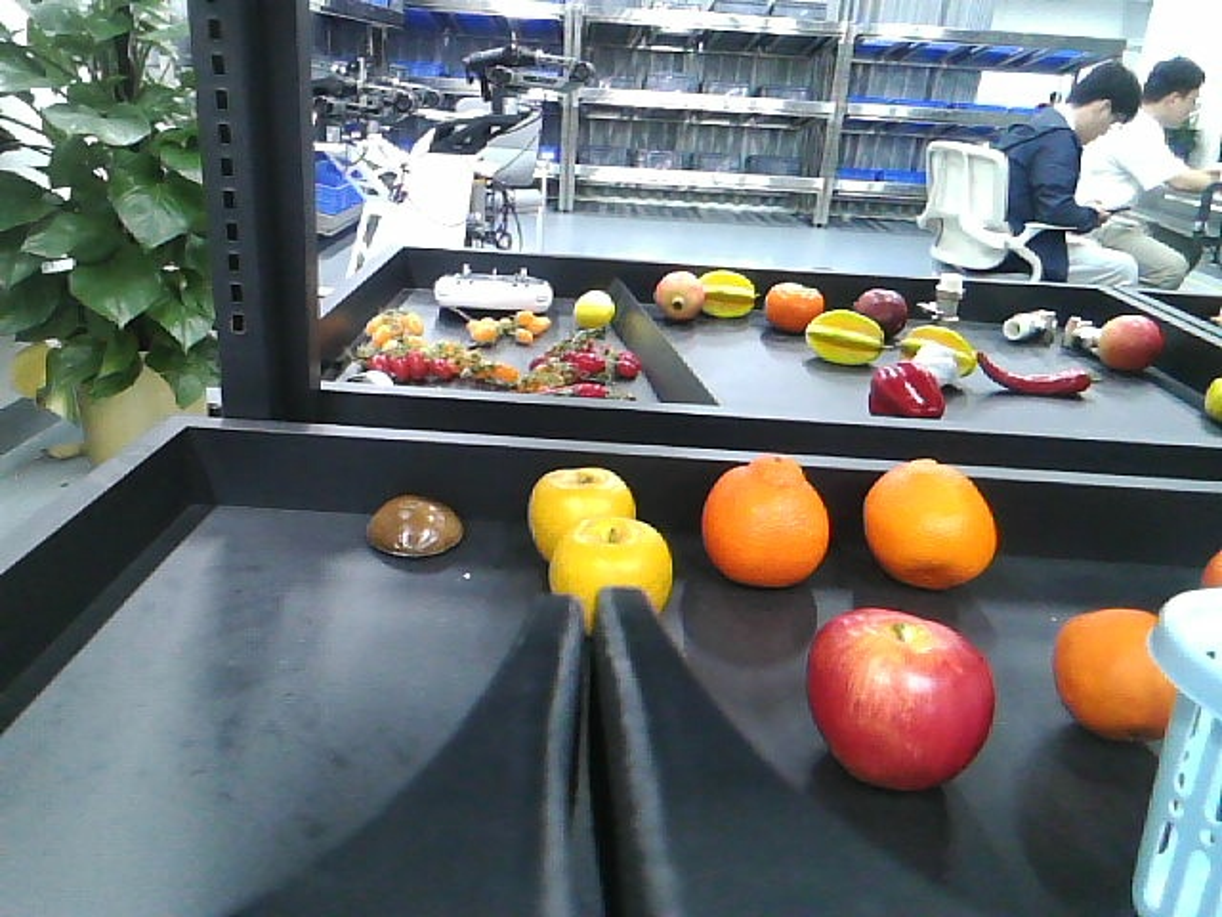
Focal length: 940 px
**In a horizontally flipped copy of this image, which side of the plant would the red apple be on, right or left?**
Left.

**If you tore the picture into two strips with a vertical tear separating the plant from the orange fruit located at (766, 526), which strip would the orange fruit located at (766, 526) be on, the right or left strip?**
Right.

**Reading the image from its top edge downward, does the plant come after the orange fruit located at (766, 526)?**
No.

